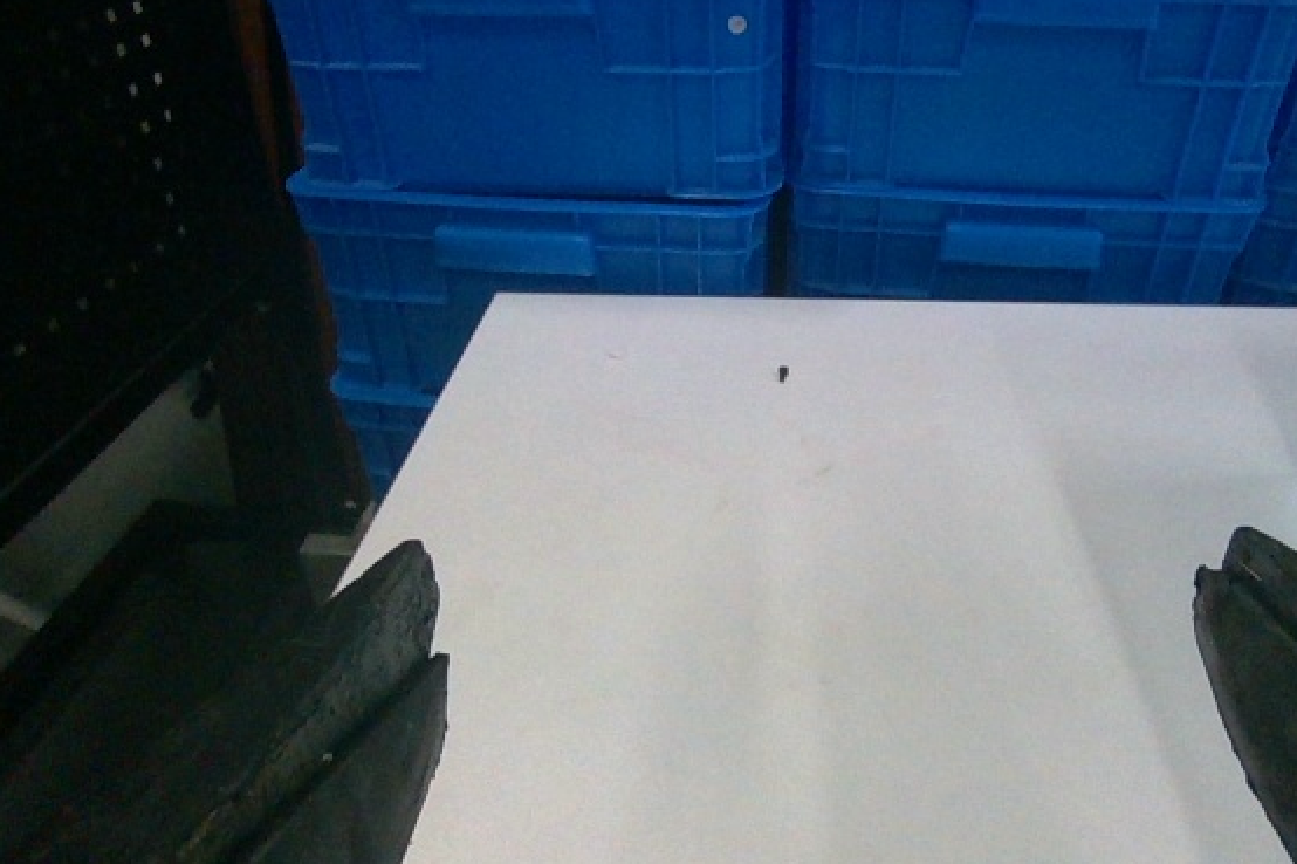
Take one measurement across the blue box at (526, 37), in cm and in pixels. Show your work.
True span ≈ 29.9 cm
Endpoints: (282, 37), (780, 37)
Apparent span = 780 - 282 = 498 px
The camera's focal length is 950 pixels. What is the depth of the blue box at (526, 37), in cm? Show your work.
Depth = focal length * true span / apparent span = 950 * 29.9 / 498 = 57.0 cm
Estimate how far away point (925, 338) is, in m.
0.56
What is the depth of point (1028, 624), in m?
0.38
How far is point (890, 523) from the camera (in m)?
0.43
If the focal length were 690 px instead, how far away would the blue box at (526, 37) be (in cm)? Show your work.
Depth = focal length * true span / apparent span = 690 * 29.9 / 498 = 41.4 cm
